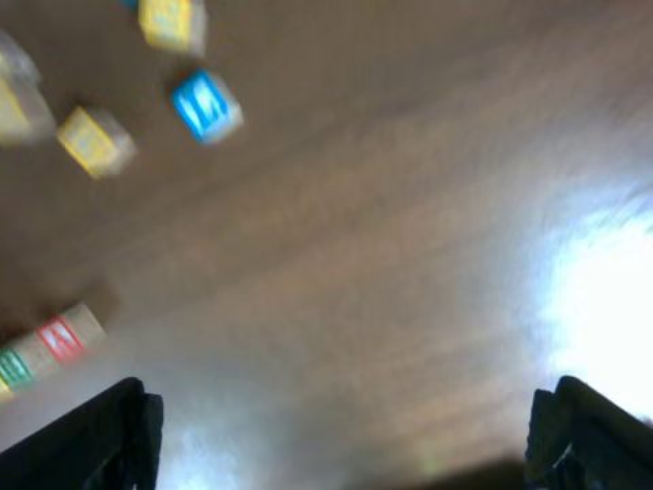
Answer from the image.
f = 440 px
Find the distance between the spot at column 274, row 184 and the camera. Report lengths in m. 0.347 m
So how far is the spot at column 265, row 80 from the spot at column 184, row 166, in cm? 9.4 cm
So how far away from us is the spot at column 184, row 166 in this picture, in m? 0.352 m
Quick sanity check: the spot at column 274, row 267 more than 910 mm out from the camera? no
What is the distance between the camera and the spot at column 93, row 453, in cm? 7.2 cm
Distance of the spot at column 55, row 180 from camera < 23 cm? no
